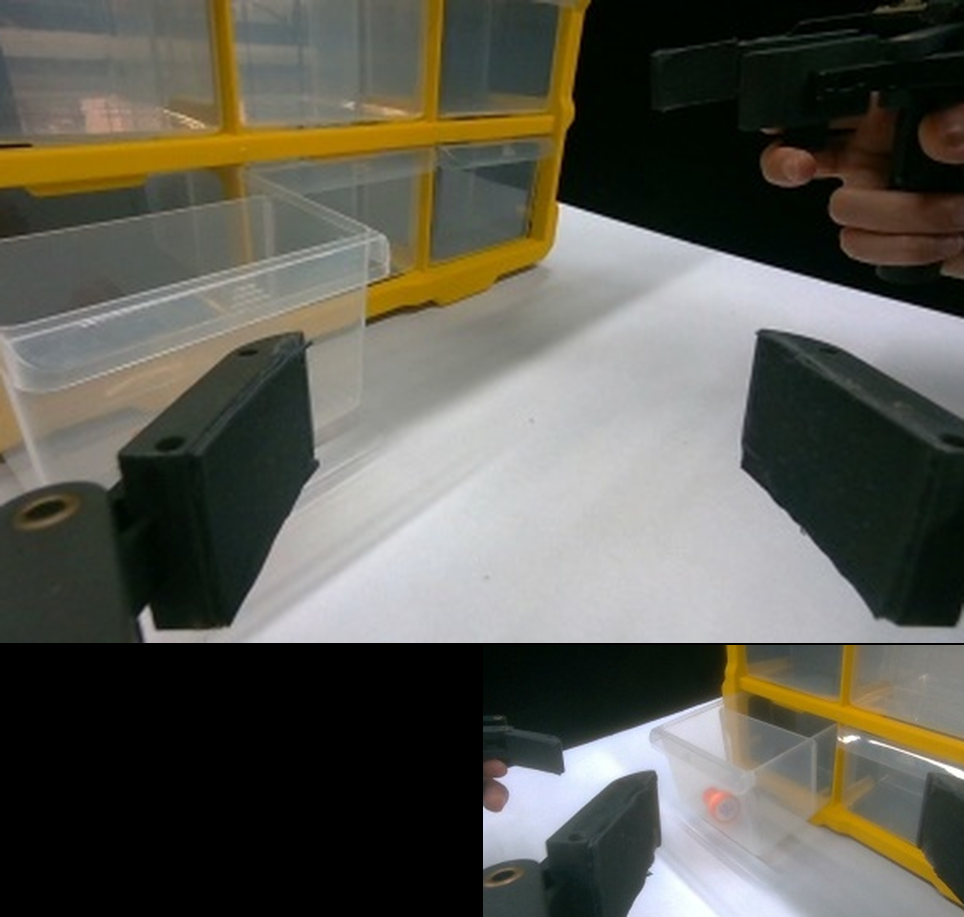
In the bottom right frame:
The depth gap between the point at <814, 880> and the farther point at <561, 820> is 10.4 centimetres.
The z-distance from the camera to the point at <945, 697> is 20.8 centimetres.
For the point at <723, 705> versus the point at <572, 880>, closer to the camera is the point at <572, 880>.
The range from the camera to the point at <854, 812> is 30.2 centimetres.
The actual distance between the point at <561, 820> and the point at <572, 880> is close to 36.0 centimetres.
